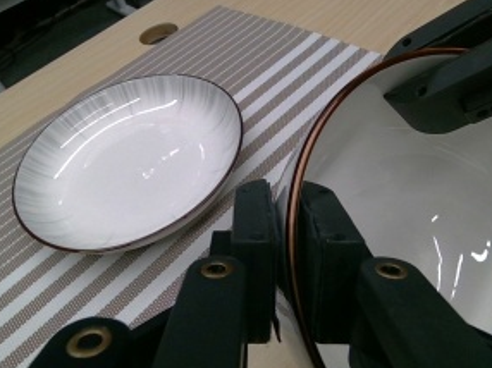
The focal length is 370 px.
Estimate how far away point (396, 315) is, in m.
0.054
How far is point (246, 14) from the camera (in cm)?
44.5
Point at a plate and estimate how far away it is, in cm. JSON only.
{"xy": [129, 160], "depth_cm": 31.3}
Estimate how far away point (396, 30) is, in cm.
37.4
